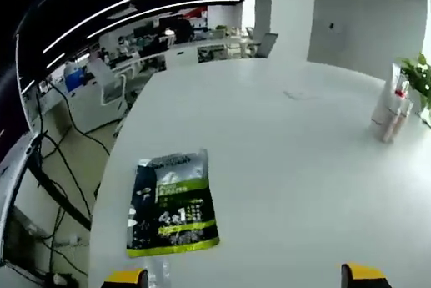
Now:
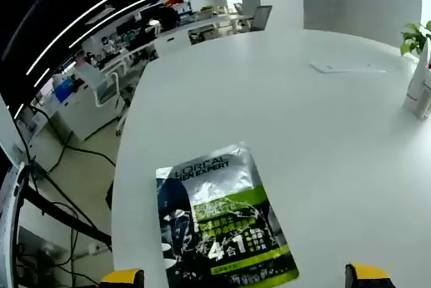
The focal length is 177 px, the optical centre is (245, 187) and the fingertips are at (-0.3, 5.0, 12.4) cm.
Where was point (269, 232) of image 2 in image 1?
[205, 209]
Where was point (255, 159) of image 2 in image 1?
[209, 159]
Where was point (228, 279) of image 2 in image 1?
[168, 238]
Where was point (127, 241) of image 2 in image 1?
[107, 204]
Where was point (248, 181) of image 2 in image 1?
[200, 174]
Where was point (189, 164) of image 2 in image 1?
[163, 158]
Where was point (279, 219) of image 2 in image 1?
[215, 201]
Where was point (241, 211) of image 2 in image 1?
[189, 193]
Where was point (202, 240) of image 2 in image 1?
[157, 209]
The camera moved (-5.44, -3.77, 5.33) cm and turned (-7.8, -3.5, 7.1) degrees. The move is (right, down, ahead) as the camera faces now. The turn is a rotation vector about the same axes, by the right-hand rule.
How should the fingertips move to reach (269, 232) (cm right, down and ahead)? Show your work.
In image 1: (205, 209)
Lens distortion: small
Without the rotation = (205, 209) rotated by (7.8, 3.5, -7.1) degrees = (218, 189)
Parallax in x = 218 − 269 = -51 px
Pixels from centre = 218 − 245 = -27 px
Depth = (focal length × move right − pixels from centre × move ahead) ÷ parallax = (177 × (-5.44) − (-27) × 5.33) ÷ (-51) = (-962.88 − (-143.91)) ÷ (-51) = -818.97 ÷ (-51) = 16.1 cm
Right of the camera = (x − centre x) × depth ÷ focal length = (269 − 245) × 16.1 ÷ 177 = 2.2 cm
Down from the camera = (y − centre y) × depth ÷ focal length = (232 − 187) × 16.1 ÷ 177 = 4.1 cm
From the fingertips = (right, down, depth) − fingertips = (2.2, 4.1, 16.1) − (-0.3, 5.0, 12.4) = (2.5, -0.9, 3.7) cm
Between the fingers? no
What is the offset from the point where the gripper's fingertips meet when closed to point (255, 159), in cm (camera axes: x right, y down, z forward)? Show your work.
In image 1: (209, 159)
Lens distortion: small
Without the rotation = (209, 159) rotated by (7.8, 3.5, -7.1) degrees = (214, 138)
Parallax in x = 214 − 255 = -41 px
Pixels from centre = 214 − 245 = -31 px
Depth = (focal length × move right − pixels from centre × move ahead) ÷ parallax = (177 × (-5.44) − (-31) × 5.33) ÷ (-41) = (-962.88 − (-165.23)) ÷ (-41) = -797.65 ÷ (-41) = 19.5 cm
Right of the camera = (x − centre x) × depth ÷ focal length = (255 − 245) × 19.5 ÷ 177 = 1.1 cm
Down from the camera = (y − centre y) × depth ÷ focal length = (159 − 187) × 19.5 ÷ 177 = -3.1 cm
From the fingertips = (right, down, depth) − fingertips = (1.1, -3.1, 19.5) − (-0.3, 5.0, 12.4) = (1.4, -8.1, 7.1) cm
Between the fingers? no
